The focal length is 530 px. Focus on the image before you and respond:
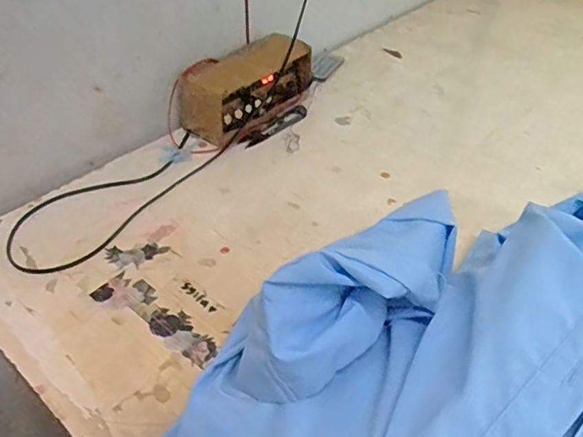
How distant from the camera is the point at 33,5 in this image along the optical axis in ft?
1.57

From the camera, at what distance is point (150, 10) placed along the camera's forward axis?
60.0cm

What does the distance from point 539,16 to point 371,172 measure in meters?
0.59

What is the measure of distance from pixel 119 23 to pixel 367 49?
440mm

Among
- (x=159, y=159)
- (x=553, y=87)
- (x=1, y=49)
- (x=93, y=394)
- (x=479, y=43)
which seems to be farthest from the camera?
(x=479, y=43)

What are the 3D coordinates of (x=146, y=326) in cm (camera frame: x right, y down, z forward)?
(-12.8, 9.5, 46.4)

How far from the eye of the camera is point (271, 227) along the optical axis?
558mm

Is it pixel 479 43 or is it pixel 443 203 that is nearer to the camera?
pixel 443 203

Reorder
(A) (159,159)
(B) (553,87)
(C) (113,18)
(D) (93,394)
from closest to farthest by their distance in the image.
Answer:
(D) (93,394) → (C) (113,18) → (A) (159,159) → (B) (553,87)

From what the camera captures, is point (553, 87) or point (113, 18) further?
point (553, 87)

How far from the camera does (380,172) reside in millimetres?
635

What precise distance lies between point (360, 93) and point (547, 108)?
0.26 metres

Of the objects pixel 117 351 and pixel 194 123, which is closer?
pixel 117 351

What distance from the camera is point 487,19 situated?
0.98 metres

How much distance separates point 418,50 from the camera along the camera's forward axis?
873 mm

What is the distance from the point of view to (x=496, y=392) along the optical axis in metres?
0.28

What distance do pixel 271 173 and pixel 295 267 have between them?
0.31 meters

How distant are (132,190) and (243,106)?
0.18 metres

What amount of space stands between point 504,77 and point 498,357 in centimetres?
61.8

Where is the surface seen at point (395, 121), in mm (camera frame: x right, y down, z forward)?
(141, -132, 717)

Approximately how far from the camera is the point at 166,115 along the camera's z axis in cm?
68.1

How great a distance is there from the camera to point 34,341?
45.6 centimetres

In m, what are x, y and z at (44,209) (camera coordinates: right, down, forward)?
(-0.266, -0.010, 0.566)
